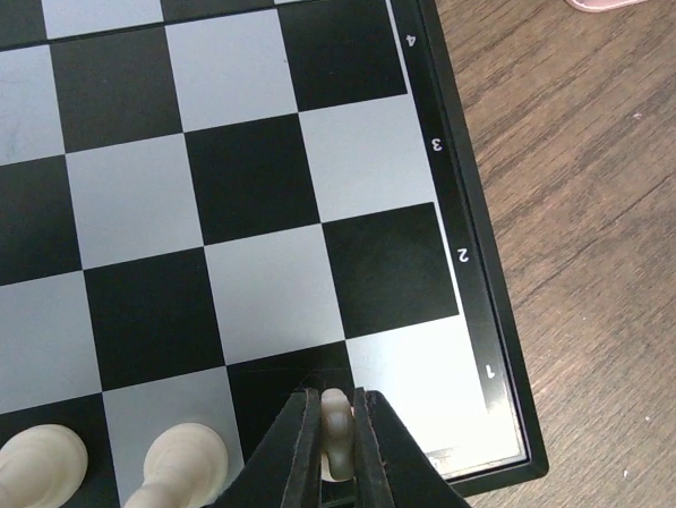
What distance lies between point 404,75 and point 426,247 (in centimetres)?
5.0

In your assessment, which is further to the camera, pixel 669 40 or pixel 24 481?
pixel 669 40

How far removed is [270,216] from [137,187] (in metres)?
0.036

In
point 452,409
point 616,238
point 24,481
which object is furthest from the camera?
point 616,238

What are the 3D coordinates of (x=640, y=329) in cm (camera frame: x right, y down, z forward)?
(9.5, 2.4, 13.9)

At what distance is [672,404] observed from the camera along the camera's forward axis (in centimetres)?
13.7

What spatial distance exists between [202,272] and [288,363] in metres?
0.033

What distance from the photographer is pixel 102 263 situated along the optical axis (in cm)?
11.4

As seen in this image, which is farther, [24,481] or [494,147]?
[494,147]

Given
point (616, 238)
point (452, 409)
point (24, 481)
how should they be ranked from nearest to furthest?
point (24, 481) → point (452, 409) → point (616, 238)

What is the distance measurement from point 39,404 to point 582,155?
0.173 meters

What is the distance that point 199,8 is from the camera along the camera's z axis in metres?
0.124

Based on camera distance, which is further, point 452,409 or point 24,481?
point 452,409

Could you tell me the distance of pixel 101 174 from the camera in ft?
0.384

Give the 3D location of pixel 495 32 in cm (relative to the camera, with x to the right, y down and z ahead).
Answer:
(5.2, -7.3, 14.7)

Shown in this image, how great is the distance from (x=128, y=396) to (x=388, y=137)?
0.097 meters

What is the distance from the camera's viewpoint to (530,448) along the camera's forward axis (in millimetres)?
117

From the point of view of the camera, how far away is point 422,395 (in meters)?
0.117

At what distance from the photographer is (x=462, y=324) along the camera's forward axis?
0.119 m

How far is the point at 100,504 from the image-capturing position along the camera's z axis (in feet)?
0.354

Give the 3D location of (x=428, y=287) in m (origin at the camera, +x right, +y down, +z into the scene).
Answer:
(0.024, 0.009, 0.120)

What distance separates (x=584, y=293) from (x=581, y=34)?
0.087m

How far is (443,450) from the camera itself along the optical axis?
11.6cm
